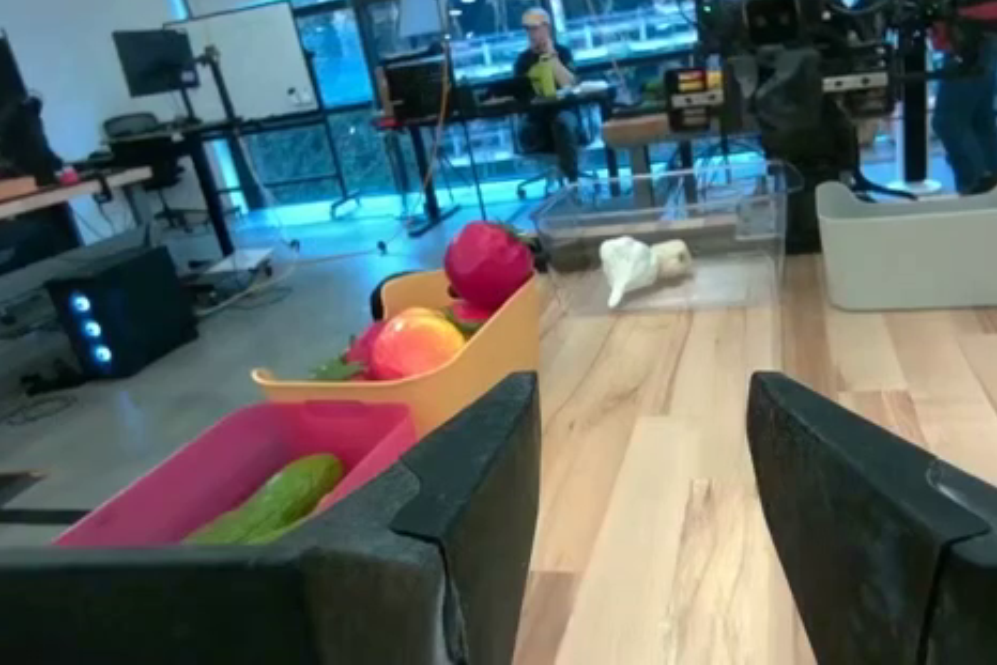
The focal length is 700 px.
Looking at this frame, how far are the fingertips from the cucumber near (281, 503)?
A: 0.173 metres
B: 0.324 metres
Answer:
B: 0.324 metres
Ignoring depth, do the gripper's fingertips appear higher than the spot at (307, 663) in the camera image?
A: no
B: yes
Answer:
B: yes
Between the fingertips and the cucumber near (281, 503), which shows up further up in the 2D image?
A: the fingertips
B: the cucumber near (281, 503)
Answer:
A: the fingertips
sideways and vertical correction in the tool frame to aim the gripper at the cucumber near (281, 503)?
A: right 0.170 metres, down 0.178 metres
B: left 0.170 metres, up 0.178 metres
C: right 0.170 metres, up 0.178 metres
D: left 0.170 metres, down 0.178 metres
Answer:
D: left 0.170 metres, down 0.178 metres
